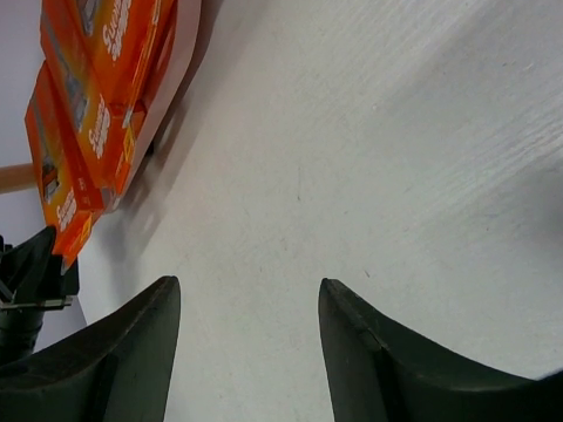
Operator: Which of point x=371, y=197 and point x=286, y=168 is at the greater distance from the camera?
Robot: point x=286, y=168
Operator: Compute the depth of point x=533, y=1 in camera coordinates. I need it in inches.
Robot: roughly 5.9 inches
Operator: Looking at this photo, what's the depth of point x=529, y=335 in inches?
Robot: roughly 6.8 inches
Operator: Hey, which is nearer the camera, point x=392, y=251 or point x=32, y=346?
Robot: point x=392, y=251
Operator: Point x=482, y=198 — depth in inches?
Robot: roughly 7.0 inches
